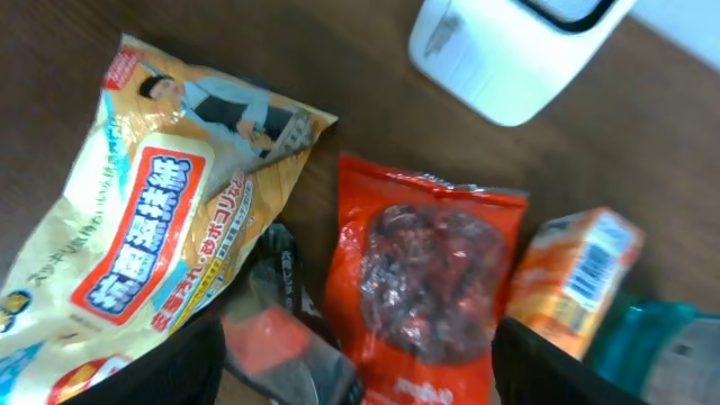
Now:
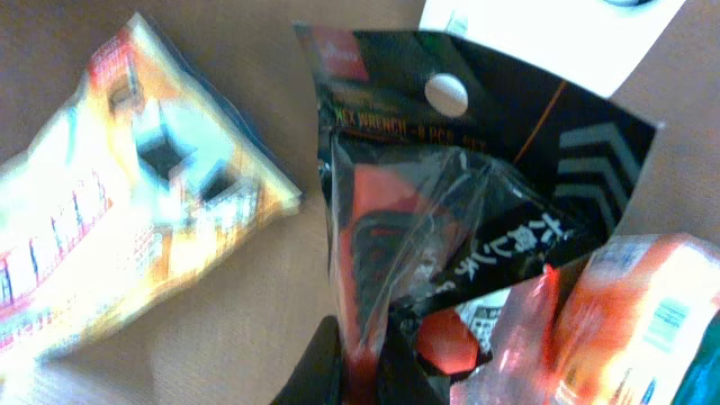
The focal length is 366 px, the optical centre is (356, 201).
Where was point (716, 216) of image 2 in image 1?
[631, 209]
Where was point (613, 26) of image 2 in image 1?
[559, 42]
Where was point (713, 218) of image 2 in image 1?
[630, 210]
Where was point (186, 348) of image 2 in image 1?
hidden
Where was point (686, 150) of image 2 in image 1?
[611, 156]
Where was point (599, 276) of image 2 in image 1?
[544, 239]
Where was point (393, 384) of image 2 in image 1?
on the gripper
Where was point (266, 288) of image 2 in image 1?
hidden
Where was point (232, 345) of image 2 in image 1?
hidden
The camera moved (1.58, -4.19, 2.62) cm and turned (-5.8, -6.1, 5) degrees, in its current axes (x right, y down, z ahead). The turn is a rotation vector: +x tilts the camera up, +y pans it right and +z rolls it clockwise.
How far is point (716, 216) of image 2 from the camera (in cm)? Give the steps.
Match in image 1: (631, 209)
Lens distortion: small
Without the rotation = (631, 209) rotated by (5.8, 6.1, -5) degrees = (698, 143)
Disparity in y = 143 - 216 = -73 px
Pixels from centre = 143 - 201 = -58 px
Depth = (focal length × move down - pixels from centre × move ahead) / disparity = (366 × (-4.19) - (-58) × 2.62) / (-73) = (-1533.54 - (-151.96)) / (-73) = -1381.58 / (-73) = 18.9 cm
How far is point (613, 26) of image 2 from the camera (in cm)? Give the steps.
Match in image 1: (559, 42)
Lens distortion: small
Without the rotation = (559, 42) rotated by (5.8, 6.1, -5) degrees = (608, -39)
Disparity in y = -39 - 26 = -65 px
Pixels from centre = -39 - 201 = -240 px
Depth = (focal length × move down - pixels from centre × move ahead) / disparity = (366 × (-4.19) - (-240) × 2.62) / (-65) = (-1533.54 - (-628.8)) / (-65) = -904.74 / (-65) = 13.9 cm
